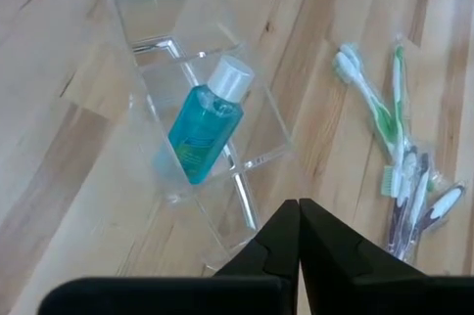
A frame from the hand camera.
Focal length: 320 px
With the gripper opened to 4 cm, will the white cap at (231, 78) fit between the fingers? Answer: Yes
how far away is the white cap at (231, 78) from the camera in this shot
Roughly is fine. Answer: 7 in
